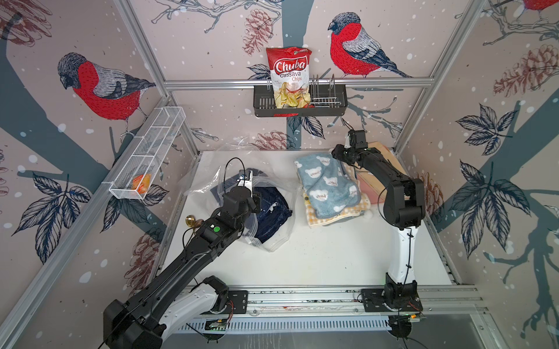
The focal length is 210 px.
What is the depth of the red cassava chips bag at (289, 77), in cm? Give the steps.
Real span ≈ 23.7 cm
Endpoints: (288, 46), (290, 108)
Apparent span = √((290 − 288)² + (108 − 46)²) = 62 px
Depth = focal length × real span ÷ apparent span = 210 × 23.7 ÷ 62 = 80.3 cm
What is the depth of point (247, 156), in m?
1.21
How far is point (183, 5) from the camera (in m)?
0.75
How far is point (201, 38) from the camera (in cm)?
83.4
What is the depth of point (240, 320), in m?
0.72
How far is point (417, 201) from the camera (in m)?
0.59
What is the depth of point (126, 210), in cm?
75.6
